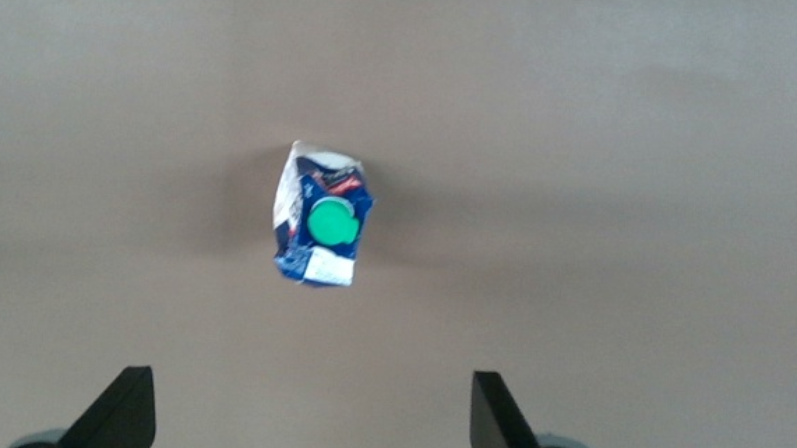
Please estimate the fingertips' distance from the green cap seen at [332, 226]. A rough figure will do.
Close to 23 cm.
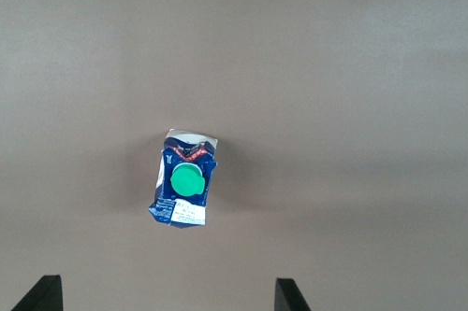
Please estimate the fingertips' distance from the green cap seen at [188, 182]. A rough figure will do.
Close to 21 cm.
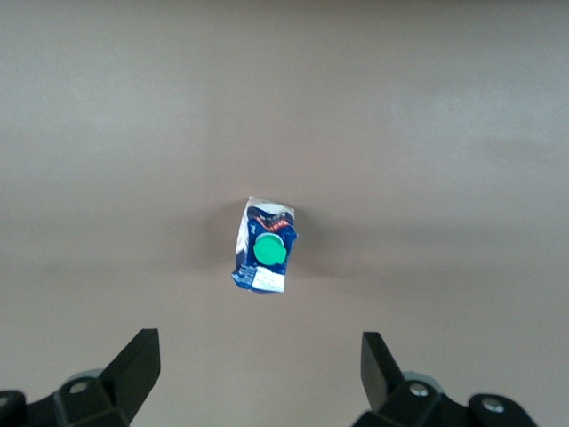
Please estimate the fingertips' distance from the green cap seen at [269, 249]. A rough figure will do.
Close to 21 cm.
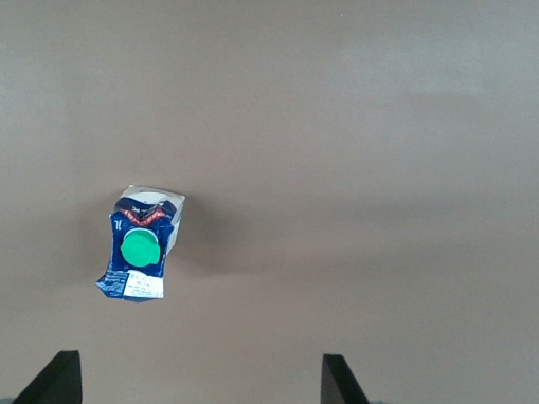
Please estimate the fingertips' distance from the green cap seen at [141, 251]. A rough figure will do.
Close to 22 cm.
